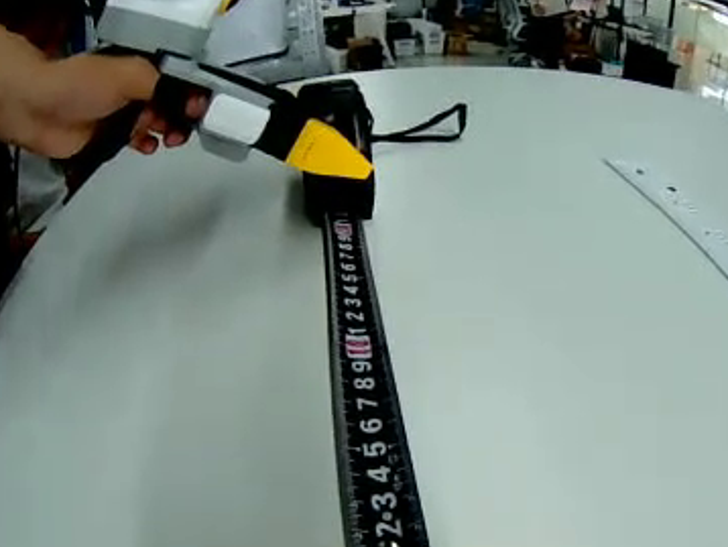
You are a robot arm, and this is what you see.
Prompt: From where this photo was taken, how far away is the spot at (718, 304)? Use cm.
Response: about 19.2 centimeters

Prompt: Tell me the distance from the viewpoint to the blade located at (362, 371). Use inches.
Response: about 6.6 inches

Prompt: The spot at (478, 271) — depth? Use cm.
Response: about 22.7 centimeters

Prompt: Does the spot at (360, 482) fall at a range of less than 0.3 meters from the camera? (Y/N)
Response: Y

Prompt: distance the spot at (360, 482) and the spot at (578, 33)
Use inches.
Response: about 195.5 inches

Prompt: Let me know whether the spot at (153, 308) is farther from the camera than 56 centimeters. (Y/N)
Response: N

